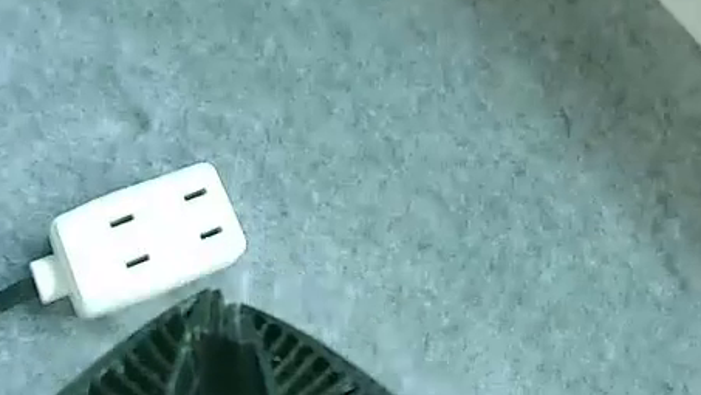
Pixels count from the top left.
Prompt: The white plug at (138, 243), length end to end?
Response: 5.7 centimetres

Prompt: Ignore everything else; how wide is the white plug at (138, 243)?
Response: 3.1 centimetres

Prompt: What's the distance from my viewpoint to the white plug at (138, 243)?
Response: 19.0 centimetres

